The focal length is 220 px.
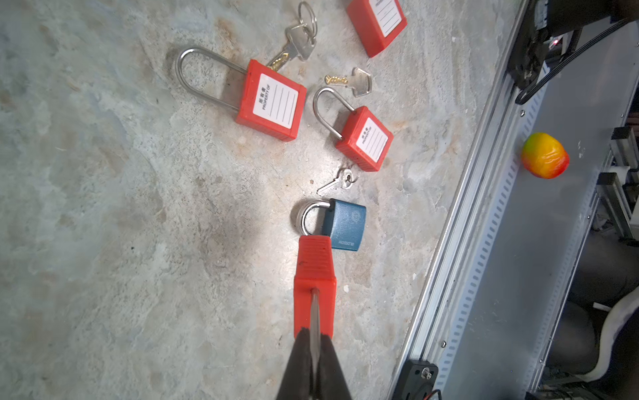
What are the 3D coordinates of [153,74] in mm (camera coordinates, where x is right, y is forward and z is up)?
(-100, 145, 84)

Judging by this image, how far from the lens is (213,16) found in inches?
6.12

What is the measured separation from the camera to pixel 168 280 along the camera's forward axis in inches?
6.54

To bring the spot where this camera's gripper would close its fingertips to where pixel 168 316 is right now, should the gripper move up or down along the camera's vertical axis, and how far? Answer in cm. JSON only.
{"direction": "down", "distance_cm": 2.3}

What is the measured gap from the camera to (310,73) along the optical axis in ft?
0.63

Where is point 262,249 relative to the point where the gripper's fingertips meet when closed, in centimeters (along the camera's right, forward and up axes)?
(-4.0, 10.2, 2.0)

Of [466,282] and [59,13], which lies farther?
[466,282]

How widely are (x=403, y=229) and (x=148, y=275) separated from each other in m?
0.26

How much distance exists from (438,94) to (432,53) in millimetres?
42

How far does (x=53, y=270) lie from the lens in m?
0.14

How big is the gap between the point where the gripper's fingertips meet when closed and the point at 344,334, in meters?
0.19

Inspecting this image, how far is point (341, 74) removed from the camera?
20.7 cm

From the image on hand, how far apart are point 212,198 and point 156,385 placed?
0.14 metres

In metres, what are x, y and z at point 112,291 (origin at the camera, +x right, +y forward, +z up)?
(-0.133, 0.152, -0.050)

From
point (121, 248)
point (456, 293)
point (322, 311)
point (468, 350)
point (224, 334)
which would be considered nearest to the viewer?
point (322, 311)

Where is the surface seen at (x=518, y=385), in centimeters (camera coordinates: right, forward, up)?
(50.6, 53.3, -38.6)

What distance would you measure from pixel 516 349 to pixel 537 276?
0.518 ft

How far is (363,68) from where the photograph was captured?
21.7 centimetres

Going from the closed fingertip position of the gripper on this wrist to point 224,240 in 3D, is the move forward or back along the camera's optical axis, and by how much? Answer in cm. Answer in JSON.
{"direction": "forward", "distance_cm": 8.7}

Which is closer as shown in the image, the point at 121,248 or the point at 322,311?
the point at 322,311

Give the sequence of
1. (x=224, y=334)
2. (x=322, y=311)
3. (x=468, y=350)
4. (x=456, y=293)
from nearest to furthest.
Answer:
(x=322, y=311)
(x=224, y=334)
(x=456, y=293)
(x=468, y=350)

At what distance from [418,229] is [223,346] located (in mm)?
253

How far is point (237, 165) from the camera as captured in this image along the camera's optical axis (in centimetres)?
17.7

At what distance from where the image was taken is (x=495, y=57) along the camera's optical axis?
1.025 ft

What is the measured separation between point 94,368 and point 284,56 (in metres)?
0.25

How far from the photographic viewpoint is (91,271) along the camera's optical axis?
14.5cm

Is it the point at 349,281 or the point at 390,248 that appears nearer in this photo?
the point at 349,281
